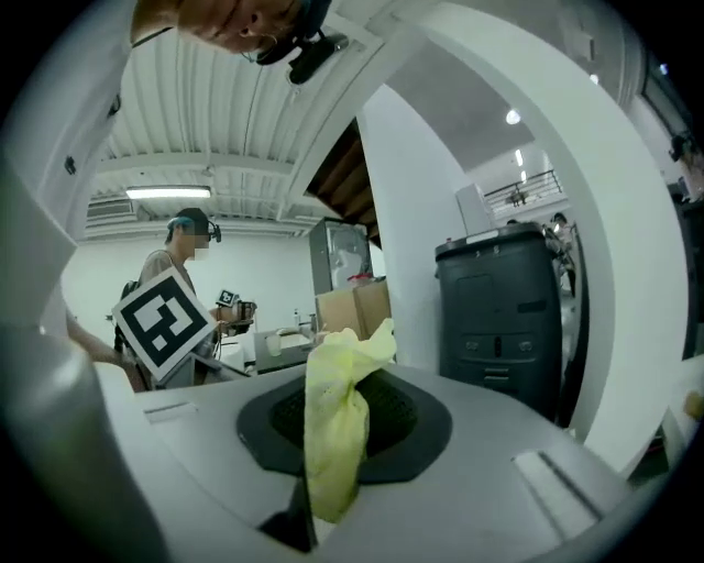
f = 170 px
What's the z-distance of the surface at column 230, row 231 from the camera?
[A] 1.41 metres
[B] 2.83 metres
[B]
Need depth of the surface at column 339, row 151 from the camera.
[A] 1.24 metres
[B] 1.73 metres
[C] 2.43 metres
[B]
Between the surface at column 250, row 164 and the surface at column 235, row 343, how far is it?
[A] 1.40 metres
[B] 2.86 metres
[B]
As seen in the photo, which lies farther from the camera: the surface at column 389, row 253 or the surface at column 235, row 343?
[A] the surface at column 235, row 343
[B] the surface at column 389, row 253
[A]
